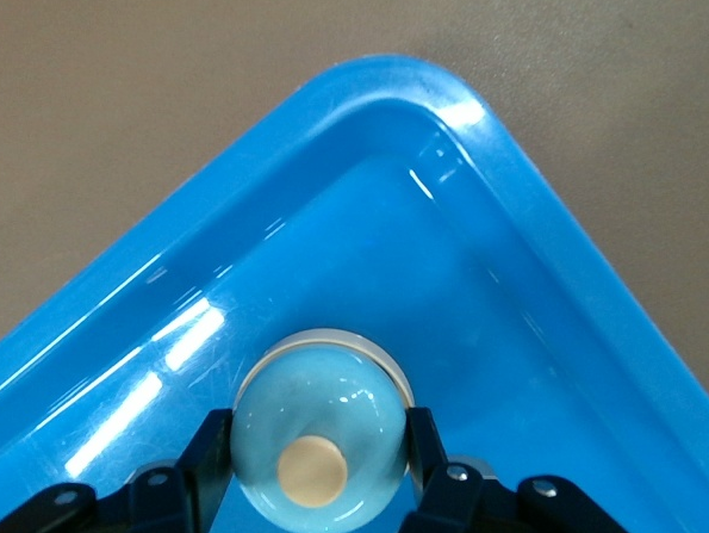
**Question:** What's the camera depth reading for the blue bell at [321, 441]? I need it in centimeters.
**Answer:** 12.4

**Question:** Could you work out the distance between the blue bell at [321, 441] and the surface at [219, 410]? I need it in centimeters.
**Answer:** 4.8

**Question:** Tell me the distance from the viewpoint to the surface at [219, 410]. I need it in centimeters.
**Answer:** 15.5

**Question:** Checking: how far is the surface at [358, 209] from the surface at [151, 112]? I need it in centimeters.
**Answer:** 8.4

